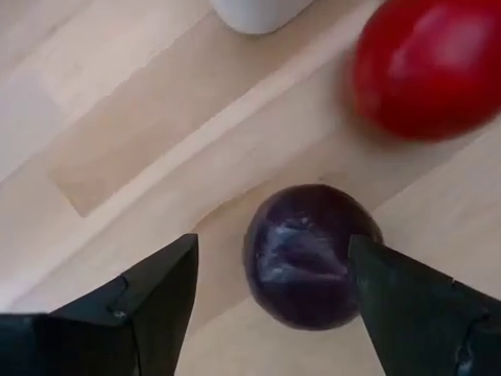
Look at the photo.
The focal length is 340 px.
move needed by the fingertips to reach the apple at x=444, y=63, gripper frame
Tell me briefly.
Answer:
Should be 7.0 cm right, 5.8 cm up and 4.0 cm forward.
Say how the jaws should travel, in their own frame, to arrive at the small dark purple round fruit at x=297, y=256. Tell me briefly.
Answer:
It needs 1.7 cm right, 1.7 cm down and 2.5 cm forward.
